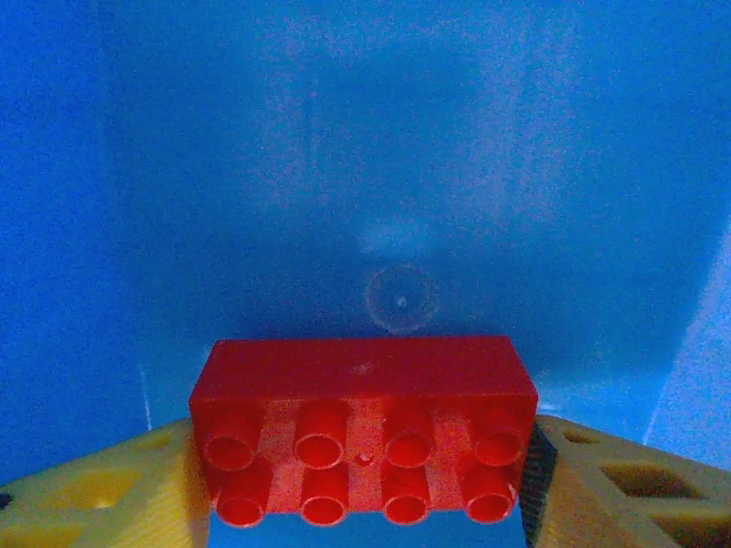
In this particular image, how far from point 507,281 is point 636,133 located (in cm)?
3.8

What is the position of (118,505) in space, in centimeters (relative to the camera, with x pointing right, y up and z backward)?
(-3.3, -3.1, -6.0)

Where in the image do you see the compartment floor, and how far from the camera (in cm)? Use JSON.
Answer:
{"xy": [400, 172], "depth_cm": 8.9}

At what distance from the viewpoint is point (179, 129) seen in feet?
0.286

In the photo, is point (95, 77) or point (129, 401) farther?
point (129, 401)

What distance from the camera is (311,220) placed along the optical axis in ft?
0.305

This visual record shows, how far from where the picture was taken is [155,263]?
0.097 m

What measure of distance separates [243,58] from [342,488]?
8.2 cm

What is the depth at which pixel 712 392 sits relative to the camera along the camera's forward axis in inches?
4.04

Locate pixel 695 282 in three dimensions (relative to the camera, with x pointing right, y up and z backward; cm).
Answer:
(7.2, -0.1, -9.5)

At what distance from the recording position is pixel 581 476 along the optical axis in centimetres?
6.6

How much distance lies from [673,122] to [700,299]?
3.9 cm

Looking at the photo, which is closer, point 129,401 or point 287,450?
point 287,450

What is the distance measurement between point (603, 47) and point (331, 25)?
5.0 centimetres

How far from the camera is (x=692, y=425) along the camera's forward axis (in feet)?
0.347

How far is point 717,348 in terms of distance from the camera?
9.9 centimetres

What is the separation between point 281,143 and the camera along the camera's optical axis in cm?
8.8
